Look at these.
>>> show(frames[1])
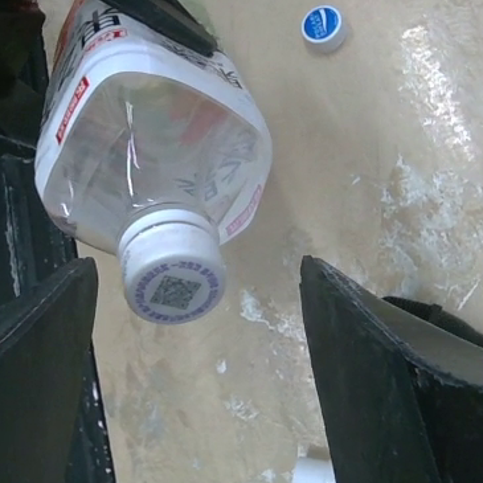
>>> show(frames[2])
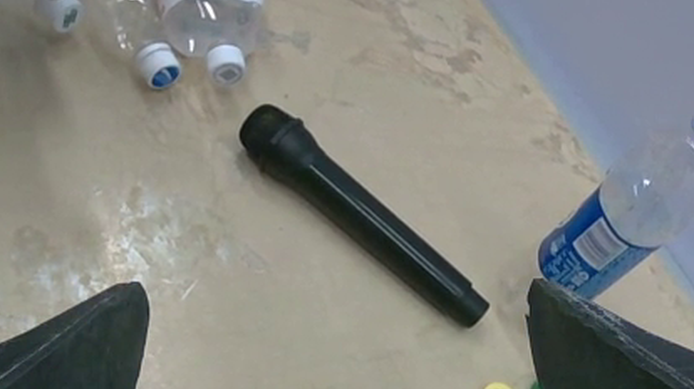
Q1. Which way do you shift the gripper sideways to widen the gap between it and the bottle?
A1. Left.

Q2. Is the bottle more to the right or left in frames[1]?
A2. Left.

